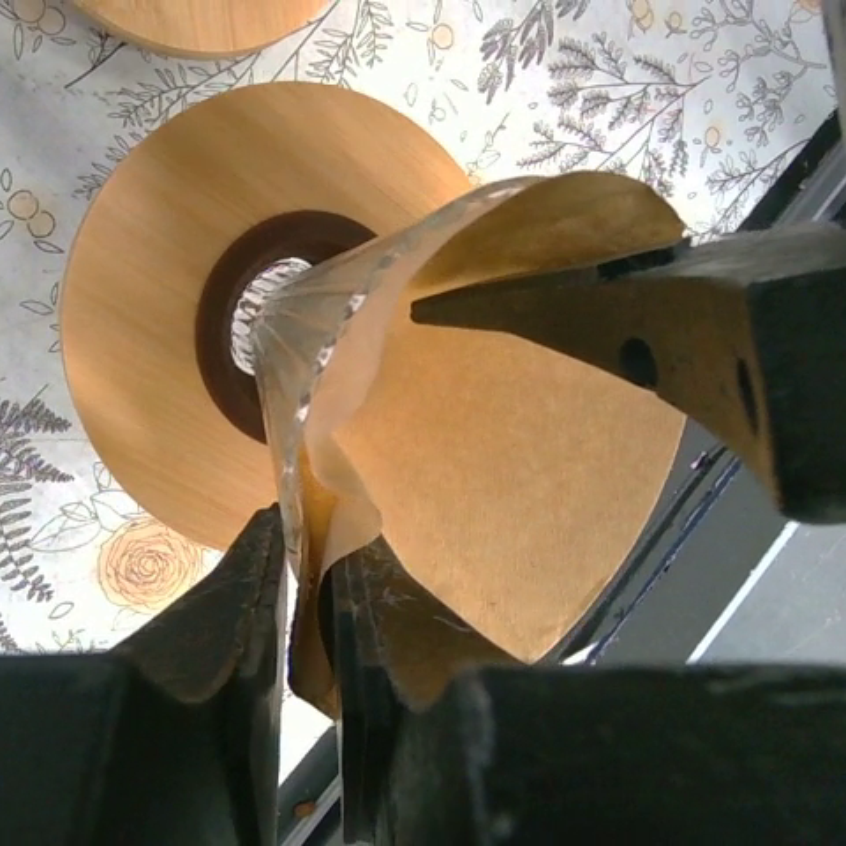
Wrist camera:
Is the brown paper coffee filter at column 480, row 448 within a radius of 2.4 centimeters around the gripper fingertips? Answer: nope
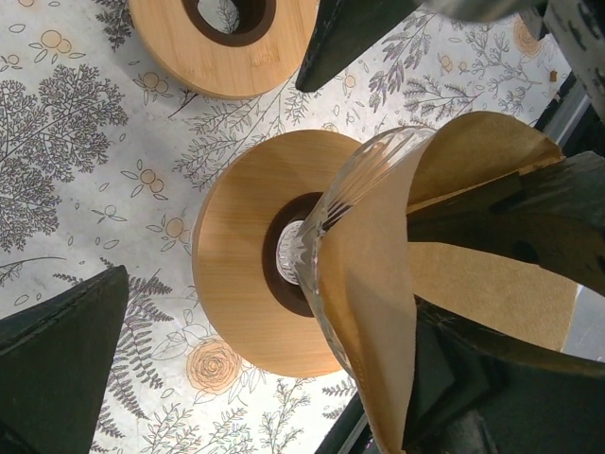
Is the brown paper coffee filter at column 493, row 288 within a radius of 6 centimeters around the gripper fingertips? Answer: nope
